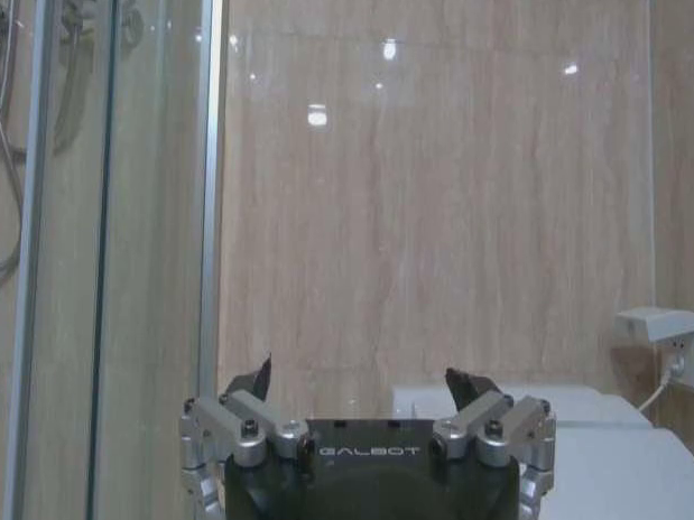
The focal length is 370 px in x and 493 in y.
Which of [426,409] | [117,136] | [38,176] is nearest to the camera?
[38,176]

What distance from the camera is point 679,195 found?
81.1cm

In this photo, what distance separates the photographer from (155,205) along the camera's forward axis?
540 mm

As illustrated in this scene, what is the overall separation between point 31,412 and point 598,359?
93.2cm

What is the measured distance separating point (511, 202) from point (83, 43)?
771 millimetres

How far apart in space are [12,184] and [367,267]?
0.75 metres

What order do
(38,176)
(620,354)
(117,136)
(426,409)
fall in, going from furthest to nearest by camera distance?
(620,354) → (426,409) → (117,136) → (38,176)

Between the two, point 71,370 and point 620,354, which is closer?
point 71,370

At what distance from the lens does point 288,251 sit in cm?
77.0

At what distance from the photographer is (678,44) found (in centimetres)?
84.3

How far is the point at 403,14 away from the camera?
87.4cm

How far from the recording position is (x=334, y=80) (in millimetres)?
840

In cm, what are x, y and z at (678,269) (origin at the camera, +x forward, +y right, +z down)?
(81.9, 74.6, 1.6)

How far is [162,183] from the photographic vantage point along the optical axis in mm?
567

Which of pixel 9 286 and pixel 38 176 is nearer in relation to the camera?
pixel 38 176

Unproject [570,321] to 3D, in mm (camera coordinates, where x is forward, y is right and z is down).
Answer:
(769, 471, 97)

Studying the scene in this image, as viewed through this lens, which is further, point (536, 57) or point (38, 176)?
point (536, 57)

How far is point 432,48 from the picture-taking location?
86.3 centimetres

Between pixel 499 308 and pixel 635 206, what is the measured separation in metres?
0.37

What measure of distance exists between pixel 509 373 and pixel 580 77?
21.52 inches

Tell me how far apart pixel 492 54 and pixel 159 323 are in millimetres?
831

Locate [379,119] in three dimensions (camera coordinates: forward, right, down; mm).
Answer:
(832, 71, -241)

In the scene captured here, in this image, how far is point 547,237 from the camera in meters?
0.79
